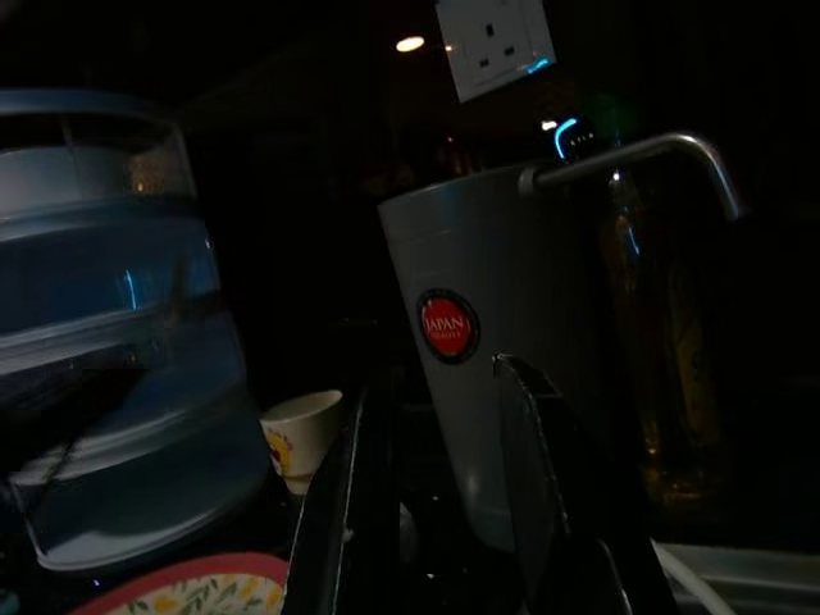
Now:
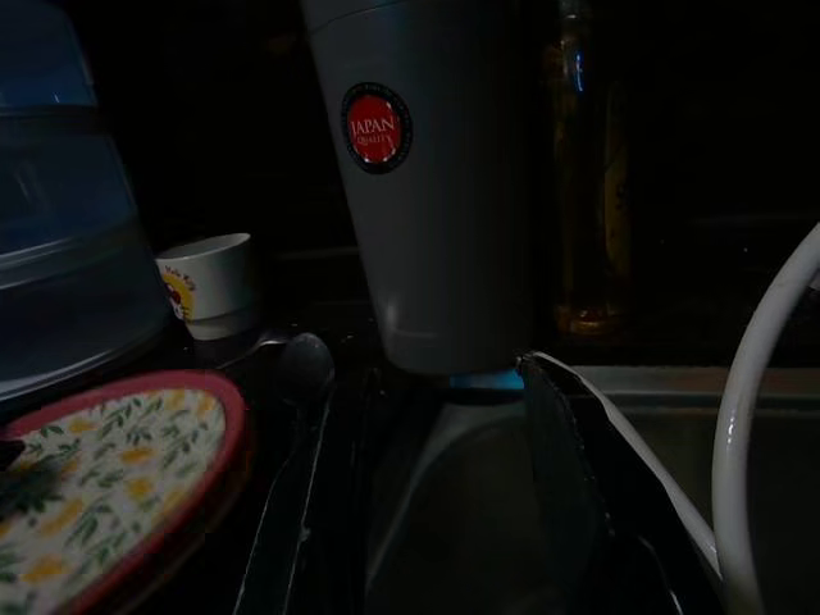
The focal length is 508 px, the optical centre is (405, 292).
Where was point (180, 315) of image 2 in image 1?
[279, 472]
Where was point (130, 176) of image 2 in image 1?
[242, 343]
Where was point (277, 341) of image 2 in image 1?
hidden
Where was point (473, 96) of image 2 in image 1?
[534, 294]
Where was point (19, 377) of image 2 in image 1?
[143, 535]
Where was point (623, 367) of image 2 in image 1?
[723, 553]
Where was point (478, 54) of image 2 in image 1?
[536, 258]
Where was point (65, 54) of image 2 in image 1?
[198, 250]
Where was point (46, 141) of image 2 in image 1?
[179, 326]
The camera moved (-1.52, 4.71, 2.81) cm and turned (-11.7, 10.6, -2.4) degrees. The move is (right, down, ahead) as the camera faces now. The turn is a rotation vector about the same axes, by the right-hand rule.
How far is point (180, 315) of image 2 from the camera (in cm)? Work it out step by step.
Same point in image 1: (279, 472)
Lens distortion: small
Corrected for the turn = (279, 472) rotated by (11.7, -10.6, 2.4) degrees = (177, 362)
Parallax in y = 362 - 315 = 47 px
Pixels from centre = 362 - 292 = 70 px
Depth = (focal length * move down - pixels from centre * move ahead) / parallax = (508 * 4.71 - 70 * 2.81) / 47 = (2392.68 - 196.7) / 47 = 2195.98 / 47 = 46.7 cm
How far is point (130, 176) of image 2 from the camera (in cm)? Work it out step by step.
Same point in image 1: (242, 343)
Lens distortion: small
Corrected for the turn = (242, 343) rotated by (11.7, -10.6, 2.4) degrees = (130, 229)
Parallax in y = 229 - 176 = 53 px
Pixels from centre = 229 - 292 = -63 px
Depth = (focal length * move down - pixels from centre * move ahead) / parallax = (508 * 4.71 - (-63) * 2.81) / 53 = (2392.68 - (-177.03)) / 53 = 2569.71 / 53 = 48.5 cm
